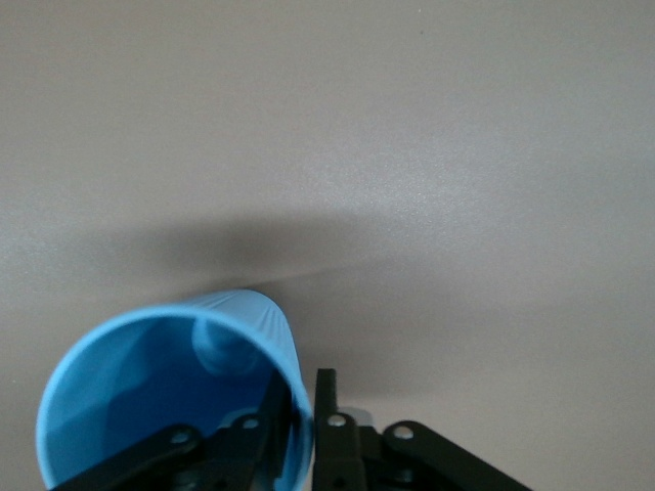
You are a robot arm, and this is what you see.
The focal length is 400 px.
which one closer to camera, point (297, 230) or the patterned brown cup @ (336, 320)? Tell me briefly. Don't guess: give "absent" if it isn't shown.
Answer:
absent
Point to the cup, then give the depth in centimetres. Don't guess: give "absent" if it isn't shown.
Answer:
(154, 390), 17.8cm
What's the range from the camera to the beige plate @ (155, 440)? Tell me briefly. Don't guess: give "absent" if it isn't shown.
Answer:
absent
How far back from the lens is point (353, 219)? Tell me briefly.
Answer:
Its depth is about 21.8cm.
Give me the direct distance from point (324, 255) to point (498, 162). Tell me briefly.
Answer:
It comes to 10.8cm.
